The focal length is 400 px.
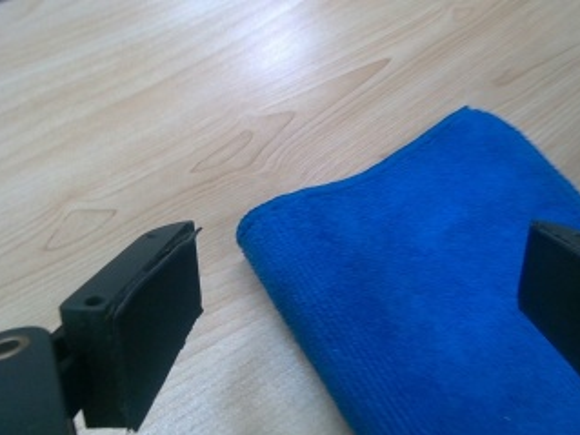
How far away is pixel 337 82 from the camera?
0.22 metres

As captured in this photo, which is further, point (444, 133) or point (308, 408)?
point (444, 133)

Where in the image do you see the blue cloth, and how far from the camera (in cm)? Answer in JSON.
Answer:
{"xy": [440, 273], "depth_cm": 15.5}

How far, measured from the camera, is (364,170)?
0.621 ft

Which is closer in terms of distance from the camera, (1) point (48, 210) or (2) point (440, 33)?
(1) point (48, 210)

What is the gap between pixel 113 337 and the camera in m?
0.06

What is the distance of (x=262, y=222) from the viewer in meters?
0.14

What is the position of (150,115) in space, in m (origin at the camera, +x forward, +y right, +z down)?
(0.209, -0.072, -0.053)

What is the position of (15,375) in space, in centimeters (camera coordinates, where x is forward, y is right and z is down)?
(5.6, -3.8, 2.2)

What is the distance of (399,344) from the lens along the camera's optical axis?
134 millimetres

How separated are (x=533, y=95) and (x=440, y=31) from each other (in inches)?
2.79

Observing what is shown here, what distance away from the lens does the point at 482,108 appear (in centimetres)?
21.0

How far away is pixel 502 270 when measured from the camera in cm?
15.6

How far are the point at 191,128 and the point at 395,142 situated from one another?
0.341 ft

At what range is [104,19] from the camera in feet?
0.83

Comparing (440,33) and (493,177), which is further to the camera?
(440,33)

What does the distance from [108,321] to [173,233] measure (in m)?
0.03
